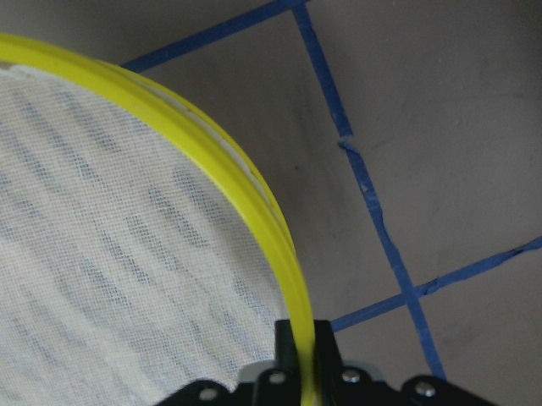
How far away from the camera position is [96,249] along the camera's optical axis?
157 mm

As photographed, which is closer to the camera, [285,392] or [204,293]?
[285,392]

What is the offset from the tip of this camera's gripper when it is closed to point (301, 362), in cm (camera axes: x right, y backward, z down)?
(-0.2, 2.3, -0.3)

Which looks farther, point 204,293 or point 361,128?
point 361,128

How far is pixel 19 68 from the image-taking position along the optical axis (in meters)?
0.132

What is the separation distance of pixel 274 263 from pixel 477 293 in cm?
25.5

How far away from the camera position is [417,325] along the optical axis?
0.309 m

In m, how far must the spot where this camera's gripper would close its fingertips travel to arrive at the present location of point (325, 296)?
0.148

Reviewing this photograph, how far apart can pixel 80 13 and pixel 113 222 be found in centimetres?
19.9

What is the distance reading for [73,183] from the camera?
0.149m

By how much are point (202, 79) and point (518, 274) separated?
282 millimetres

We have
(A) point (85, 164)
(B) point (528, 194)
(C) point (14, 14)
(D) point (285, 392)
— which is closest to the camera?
(D) point (285, 392)

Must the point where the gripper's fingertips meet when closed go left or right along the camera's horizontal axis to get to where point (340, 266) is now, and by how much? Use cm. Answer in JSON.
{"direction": "right", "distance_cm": 4.0}

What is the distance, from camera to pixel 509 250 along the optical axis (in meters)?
0.302

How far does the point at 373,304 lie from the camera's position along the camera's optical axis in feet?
1.005

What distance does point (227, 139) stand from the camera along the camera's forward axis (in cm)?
13.5

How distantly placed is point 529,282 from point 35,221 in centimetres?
33.6

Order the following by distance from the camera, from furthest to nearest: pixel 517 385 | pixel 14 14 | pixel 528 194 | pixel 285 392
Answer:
pixel 517 385 > pixel 528 194 > pixel 14 14 > pixel 285 392

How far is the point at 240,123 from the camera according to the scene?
0.286m

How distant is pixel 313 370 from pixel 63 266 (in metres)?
0.106

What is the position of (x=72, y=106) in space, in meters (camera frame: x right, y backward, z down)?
(-0.071, -0.140, -0.035)

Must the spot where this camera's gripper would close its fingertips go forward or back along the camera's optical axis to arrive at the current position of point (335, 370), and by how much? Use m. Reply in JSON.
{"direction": "back", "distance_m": 0.041}

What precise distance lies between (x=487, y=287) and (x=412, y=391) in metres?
0.239

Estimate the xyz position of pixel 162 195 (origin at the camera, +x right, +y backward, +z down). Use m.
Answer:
(-0.042, -0.151, -0.003)

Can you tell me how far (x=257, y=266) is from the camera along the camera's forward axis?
156mm

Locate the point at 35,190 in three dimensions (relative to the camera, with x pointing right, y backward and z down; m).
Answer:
(-0.090, -0.150, -0.005)
